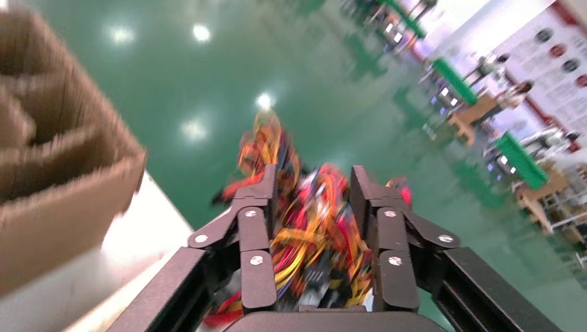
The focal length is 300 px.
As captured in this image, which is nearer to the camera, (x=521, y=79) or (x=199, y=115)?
(x=199, y=115)

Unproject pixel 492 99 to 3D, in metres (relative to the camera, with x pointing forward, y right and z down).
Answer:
(4.061, 2.671, -0.957)

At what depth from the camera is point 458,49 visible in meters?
4.717

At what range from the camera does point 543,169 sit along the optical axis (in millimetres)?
4231

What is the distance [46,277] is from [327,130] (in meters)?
2.205

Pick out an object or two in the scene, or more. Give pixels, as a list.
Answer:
- wires (311,235)

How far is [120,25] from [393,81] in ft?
10.870

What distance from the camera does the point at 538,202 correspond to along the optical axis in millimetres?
4489

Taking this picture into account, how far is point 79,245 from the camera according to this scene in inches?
17.50

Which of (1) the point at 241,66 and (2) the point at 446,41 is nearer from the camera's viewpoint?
(1) the point at 241,66

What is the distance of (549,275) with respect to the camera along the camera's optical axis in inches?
138.12

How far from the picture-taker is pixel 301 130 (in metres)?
2.290

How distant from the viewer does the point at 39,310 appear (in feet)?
1.417

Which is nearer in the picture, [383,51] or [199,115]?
[199,115]

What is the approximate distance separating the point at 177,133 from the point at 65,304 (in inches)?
49.52

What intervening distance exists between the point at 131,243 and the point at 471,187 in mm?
3898

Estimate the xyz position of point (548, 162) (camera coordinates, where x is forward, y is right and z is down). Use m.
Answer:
(4.281, 3.623, -0.099)

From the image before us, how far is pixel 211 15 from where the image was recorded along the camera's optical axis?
2401 mm
